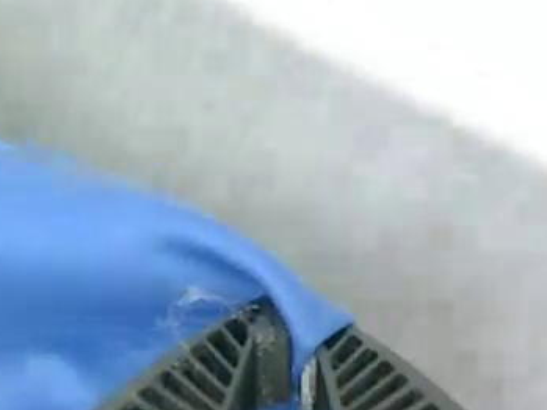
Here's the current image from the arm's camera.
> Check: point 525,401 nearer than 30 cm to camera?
no
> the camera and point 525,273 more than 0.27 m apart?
yes
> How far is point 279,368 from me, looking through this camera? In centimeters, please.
The depth is 12.4 cm.
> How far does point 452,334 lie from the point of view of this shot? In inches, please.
Looks like 15.3 in.
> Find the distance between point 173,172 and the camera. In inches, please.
Estimated at 14.9 in.
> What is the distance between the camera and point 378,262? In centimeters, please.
Roughly 39.3 cm.
